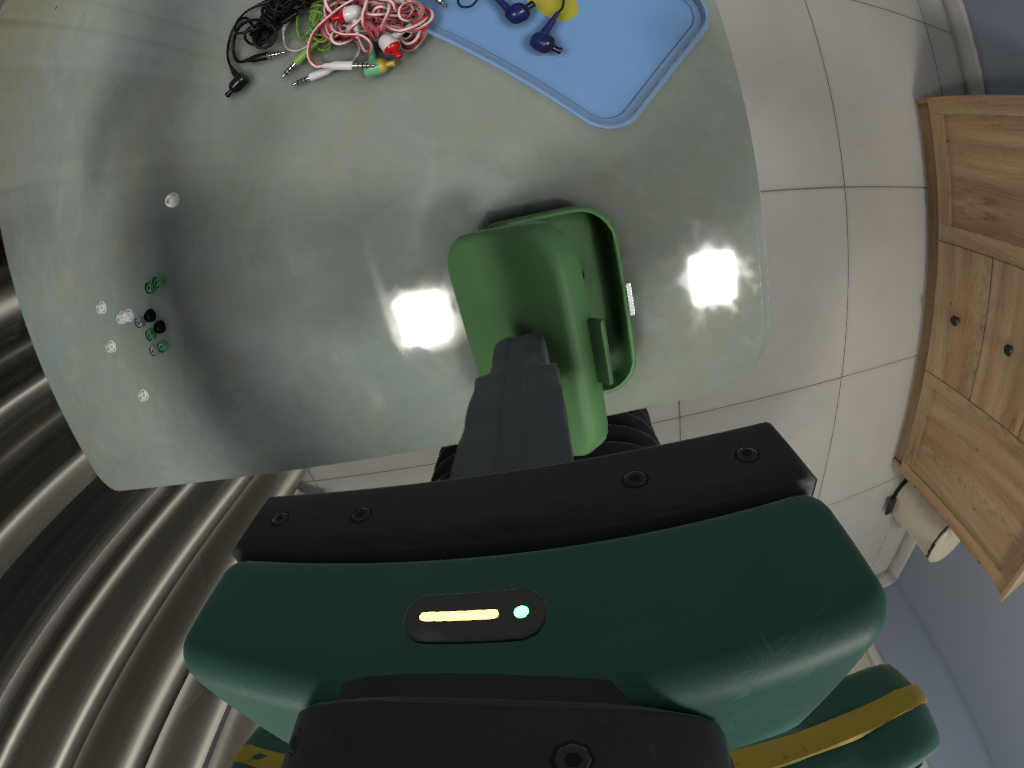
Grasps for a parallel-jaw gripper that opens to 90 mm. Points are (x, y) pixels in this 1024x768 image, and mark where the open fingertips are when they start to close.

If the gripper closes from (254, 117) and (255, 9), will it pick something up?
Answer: No

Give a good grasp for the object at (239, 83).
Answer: [[231, 116], [246, 16]]

